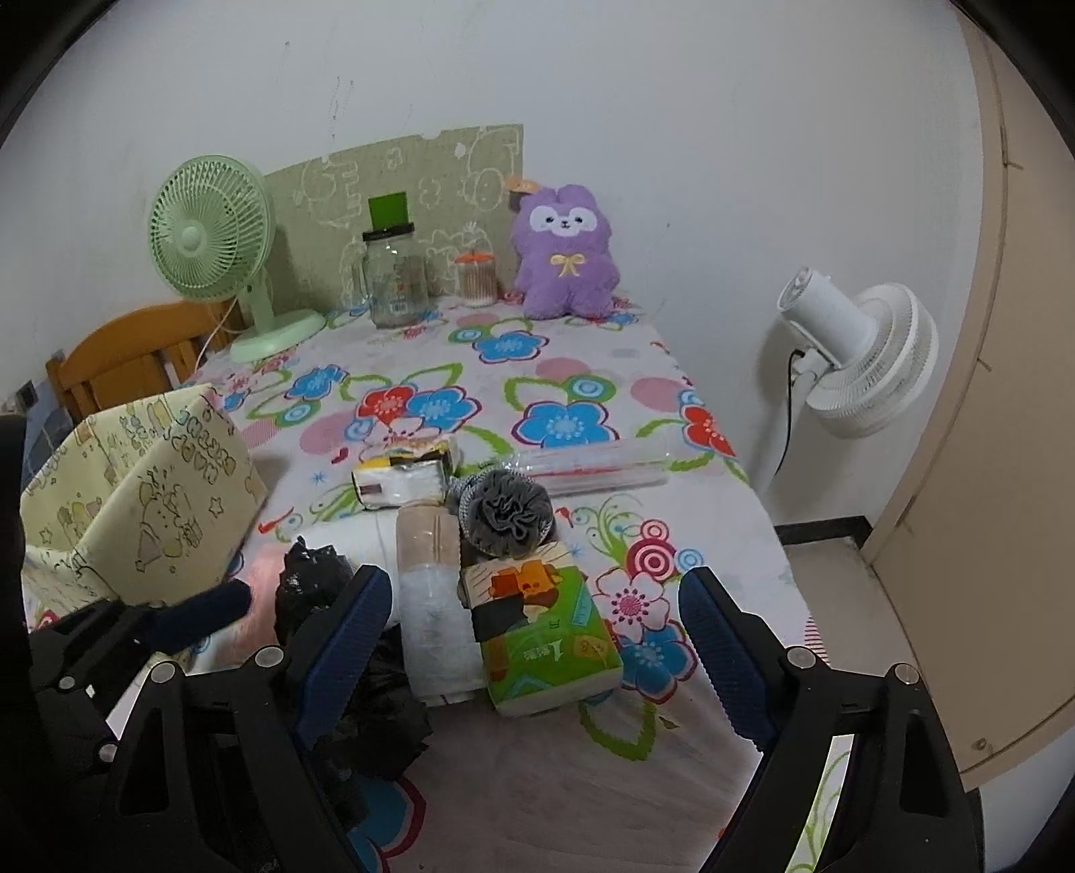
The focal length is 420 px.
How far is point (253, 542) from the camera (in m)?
0.23
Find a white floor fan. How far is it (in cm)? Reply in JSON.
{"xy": [867, 358], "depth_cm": 45.4}
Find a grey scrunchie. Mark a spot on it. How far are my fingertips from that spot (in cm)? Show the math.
Where the fingertips would meet: at (537, 574), depth ≈ 12.9 cm
Grey scrunchie: at (505, 514), depth ≈ 18.0 cm
Ahead = object depth − fingertip depth = 18.0 − 12.9 = 5.1 cm
Right of the fingertips ≈ -1.4 cm
Down from the fingertips ≈ -1.3 cm
Straight-line distance = √(ahead² + right² + down²) = √(5.1² + (-1.4)² + (-1.3)²) = 5.4 cm
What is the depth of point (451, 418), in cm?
33.6
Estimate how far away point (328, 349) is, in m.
0.49
